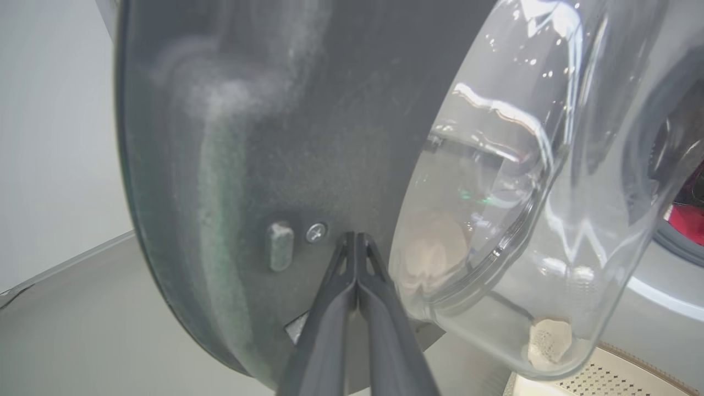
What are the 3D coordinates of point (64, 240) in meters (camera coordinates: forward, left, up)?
(0.526, 0.595, -0.064)

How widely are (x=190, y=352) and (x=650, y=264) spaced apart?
71.5 centimetres

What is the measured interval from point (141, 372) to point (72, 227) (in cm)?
34.2

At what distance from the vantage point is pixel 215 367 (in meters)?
0.443

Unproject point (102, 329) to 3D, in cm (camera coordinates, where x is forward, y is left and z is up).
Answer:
(46.3, 45.3, -21.6)

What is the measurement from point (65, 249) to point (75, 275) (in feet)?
0.191

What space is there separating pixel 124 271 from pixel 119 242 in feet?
0.289

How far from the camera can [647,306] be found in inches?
14.06

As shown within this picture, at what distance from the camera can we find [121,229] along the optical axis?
0.589 meters

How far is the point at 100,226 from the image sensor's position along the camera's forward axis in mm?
557

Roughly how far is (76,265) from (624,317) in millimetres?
1004

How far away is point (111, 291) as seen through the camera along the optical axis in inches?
20.16

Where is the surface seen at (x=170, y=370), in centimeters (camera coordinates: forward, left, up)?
(42.8, 30.1, -26.4)

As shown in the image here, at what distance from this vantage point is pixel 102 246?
56.5 centimetres

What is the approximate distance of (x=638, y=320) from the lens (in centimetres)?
37.2

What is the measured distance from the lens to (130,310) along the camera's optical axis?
0.491m

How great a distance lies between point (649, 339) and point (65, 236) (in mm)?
1051

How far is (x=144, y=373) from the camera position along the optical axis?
421mm
